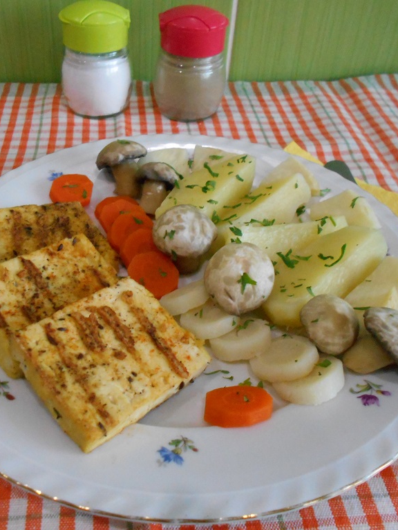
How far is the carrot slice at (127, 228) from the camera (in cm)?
27.4
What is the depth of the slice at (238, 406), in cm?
19.9
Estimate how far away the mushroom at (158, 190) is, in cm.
29.8
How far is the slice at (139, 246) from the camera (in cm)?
26.5
